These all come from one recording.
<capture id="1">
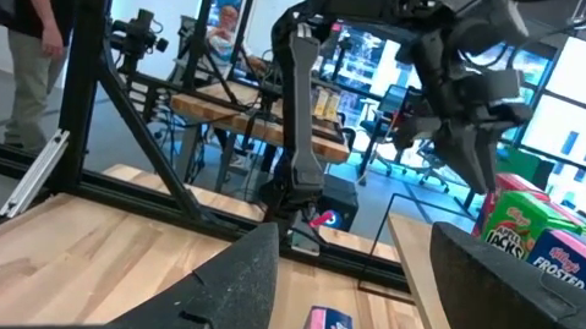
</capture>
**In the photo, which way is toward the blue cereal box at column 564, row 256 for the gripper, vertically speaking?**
Down.

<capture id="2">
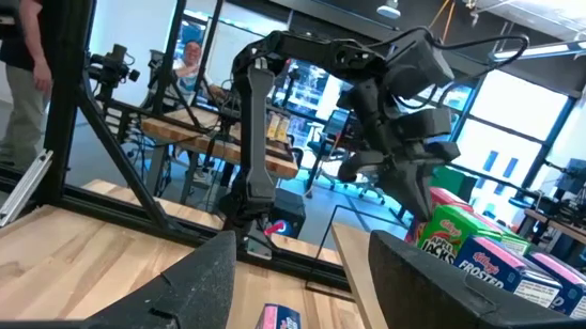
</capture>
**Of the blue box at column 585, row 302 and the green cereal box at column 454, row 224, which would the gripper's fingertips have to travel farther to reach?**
The green cereal box.

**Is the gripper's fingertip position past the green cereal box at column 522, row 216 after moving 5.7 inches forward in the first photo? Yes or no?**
No.

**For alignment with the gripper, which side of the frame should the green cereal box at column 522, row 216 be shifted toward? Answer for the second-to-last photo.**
Left.

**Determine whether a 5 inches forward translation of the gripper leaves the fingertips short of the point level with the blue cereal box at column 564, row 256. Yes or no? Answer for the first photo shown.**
Yes.

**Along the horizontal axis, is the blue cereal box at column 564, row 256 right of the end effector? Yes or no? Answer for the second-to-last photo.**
Yes.

